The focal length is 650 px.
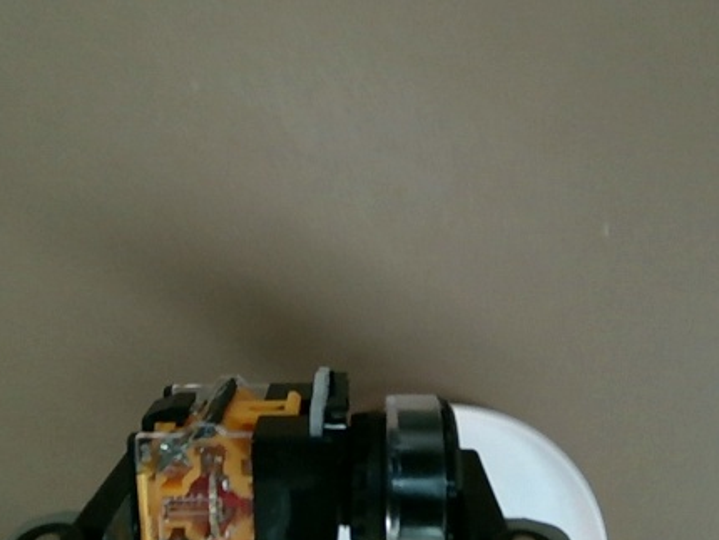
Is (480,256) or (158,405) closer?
(158,405)

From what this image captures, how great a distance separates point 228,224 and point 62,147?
0.097 metres

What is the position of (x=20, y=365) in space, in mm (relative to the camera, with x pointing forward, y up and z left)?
(353, -52, 186)

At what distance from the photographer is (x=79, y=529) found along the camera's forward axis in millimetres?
119

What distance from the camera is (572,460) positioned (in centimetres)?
37.2

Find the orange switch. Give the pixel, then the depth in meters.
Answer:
(300, 480), 0.130 meters

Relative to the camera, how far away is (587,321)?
36.3 centimetres

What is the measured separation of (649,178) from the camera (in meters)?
0.355

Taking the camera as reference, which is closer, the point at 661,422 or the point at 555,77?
the point at 555,77

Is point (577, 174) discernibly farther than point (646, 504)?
No

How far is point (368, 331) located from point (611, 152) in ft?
0.542

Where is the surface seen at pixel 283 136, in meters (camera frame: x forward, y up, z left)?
(0.345, 0.072, 0.041)

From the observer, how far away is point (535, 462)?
1.197ft

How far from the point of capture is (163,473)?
5.16 inches

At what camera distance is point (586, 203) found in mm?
355

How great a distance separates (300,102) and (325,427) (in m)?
0.243

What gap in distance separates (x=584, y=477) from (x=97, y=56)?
355mm

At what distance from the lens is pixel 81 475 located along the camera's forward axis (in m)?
0.362
